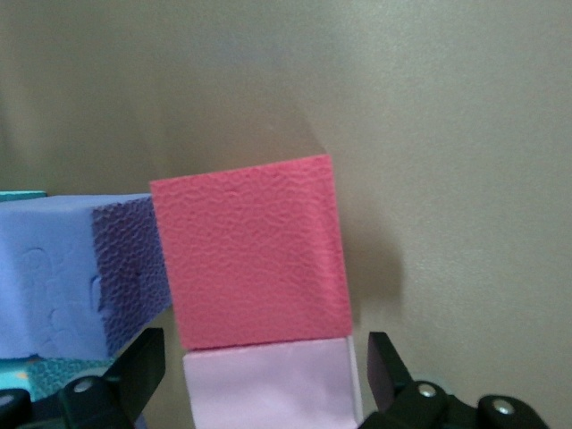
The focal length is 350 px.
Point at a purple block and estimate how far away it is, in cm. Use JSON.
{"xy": [84, 277], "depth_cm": 12.1}
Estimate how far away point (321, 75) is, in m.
0.156
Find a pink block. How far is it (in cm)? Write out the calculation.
Pixel: (251, 241)
Endpoints: (240, 168), (265, 342)
Size in pixels = sqrt((265 - 240)**2 + (342 - 168)**2) = 176 px
Physical size ~ 5.7 cm
Distance = focal length * physical size / size in pixels = 350 * 5.7 / 176 = 11.3 cm
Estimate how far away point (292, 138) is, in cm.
16.2
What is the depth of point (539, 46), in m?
0.143
